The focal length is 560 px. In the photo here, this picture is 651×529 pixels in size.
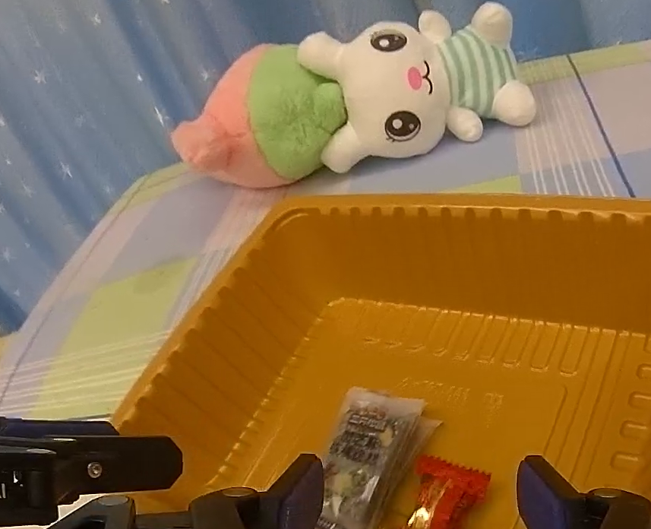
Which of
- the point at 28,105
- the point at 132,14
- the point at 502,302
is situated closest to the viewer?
the point at 502,302

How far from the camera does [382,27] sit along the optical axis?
46.2 cm

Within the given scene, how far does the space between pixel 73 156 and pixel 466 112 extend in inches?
28.08

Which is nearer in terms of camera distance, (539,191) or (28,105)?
(539,191)

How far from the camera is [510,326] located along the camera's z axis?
294 millimetres

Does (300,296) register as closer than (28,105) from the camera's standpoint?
Yes

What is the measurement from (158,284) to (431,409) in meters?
0.333

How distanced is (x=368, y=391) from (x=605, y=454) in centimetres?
12.1

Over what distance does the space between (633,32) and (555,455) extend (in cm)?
54.0

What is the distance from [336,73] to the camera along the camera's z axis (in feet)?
1.570

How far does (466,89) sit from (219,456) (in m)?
0.348

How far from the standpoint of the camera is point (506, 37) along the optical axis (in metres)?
0.453

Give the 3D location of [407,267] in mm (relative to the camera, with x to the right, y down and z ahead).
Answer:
(47, 1, 327)

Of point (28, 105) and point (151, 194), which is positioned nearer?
point (151, 194)

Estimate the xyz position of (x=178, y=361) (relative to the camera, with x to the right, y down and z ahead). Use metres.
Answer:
(-0.084, 0.052, 0.310)

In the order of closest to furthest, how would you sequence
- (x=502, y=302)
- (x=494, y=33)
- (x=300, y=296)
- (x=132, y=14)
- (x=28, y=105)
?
(x=502, y=302)
(x=300, y=296)
(x=494, y=33)
(x=132, y=14)
(x=28, y=105)

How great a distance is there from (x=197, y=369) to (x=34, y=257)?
3.272 feet

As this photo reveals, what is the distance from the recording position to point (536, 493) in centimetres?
10.3

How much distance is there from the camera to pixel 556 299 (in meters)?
0.273

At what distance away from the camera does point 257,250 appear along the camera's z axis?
35.2 cm

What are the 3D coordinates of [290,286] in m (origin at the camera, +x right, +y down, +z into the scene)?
(-0.022, 0.014, 0.363)

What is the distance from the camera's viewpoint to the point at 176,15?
70.3 cm

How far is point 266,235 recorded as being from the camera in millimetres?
358
